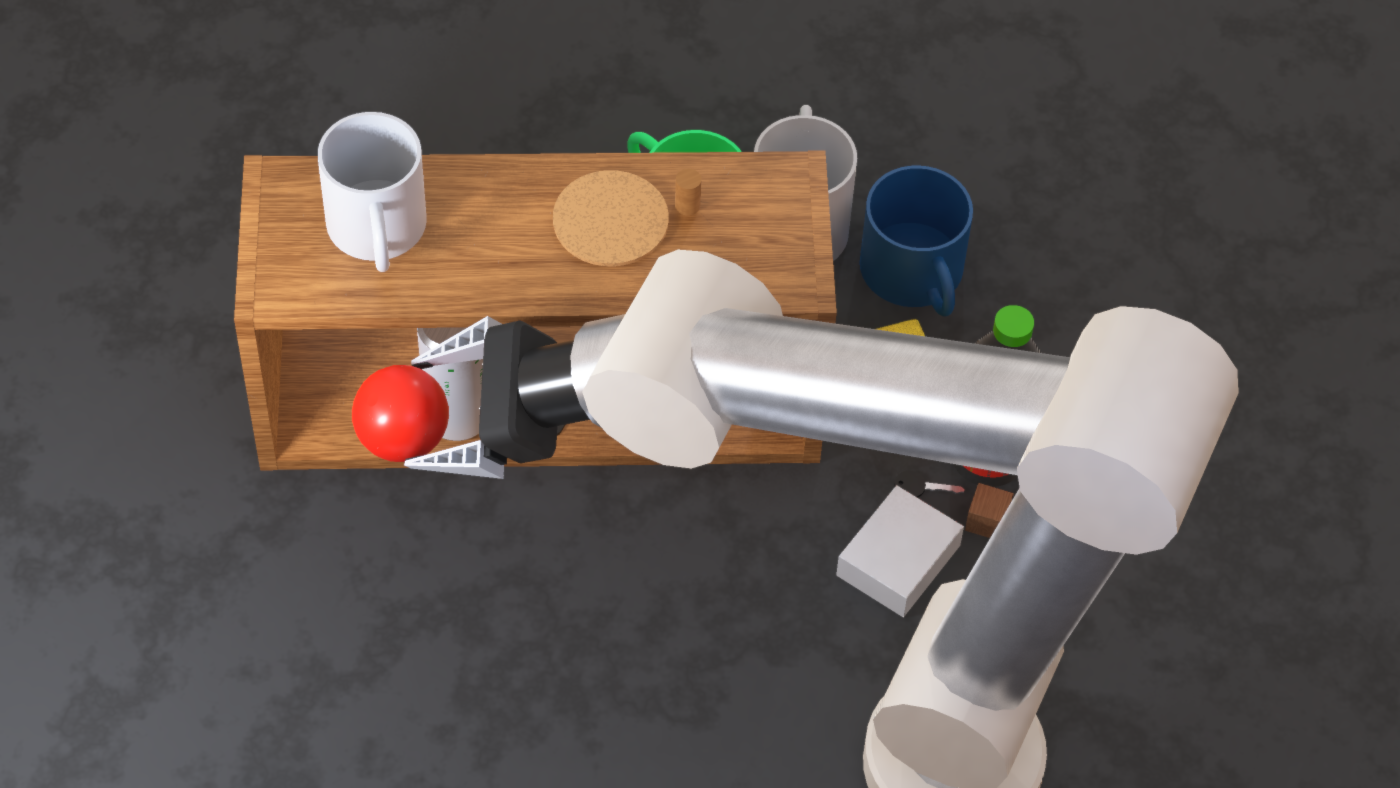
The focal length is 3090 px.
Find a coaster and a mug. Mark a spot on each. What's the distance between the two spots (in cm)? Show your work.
Coaster: pixel (610, 218), depth ≈ 237.8 cm
Mug: pixel (916, 237), depth ≈ 264.1 cm
Offset in the image plane ≈ 25.4 cm
Depth offset = 264.1 - 237.8 = 26.3 cm
Distance = √(offset in the image plane² + depth offset²) = √(25.4² + 26.3²) = 36.6 cm
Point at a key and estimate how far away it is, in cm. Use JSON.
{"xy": [920, 485], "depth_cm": 250.5}
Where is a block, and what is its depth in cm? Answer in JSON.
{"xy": [987, 509], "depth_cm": 246.3}
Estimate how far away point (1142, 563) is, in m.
2.47
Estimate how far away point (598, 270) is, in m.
2.36
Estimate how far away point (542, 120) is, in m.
2.71
